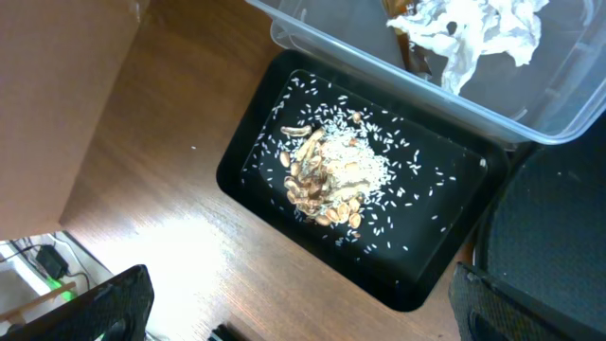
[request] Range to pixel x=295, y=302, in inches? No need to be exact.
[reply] 15
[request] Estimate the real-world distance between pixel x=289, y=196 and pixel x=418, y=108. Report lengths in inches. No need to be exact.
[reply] 7
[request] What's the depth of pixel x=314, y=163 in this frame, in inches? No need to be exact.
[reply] 15
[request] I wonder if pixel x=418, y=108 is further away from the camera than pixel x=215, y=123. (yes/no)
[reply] No
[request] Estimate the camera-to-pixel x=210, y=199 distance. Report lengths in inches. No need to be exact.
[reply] 17
